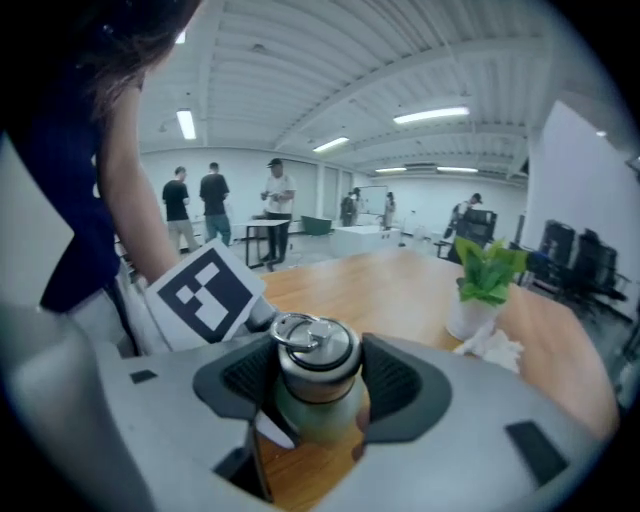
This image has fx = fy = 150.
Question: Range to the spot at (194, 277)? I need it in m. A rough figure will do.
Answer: Estimated at 0.08m.

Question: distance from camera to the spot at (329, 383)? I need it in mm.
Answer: Close to 65mm.

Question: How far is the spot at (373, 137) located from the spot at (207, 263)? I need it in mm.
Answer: Around 4449mm, point to point.

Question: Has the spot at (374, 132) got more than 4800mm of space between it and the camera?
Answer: no

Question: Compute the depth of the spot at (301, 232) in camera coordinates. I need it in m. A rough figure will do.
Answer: I'd estimate 4.62m.

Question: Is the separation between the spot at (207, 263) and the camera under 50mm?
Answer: no

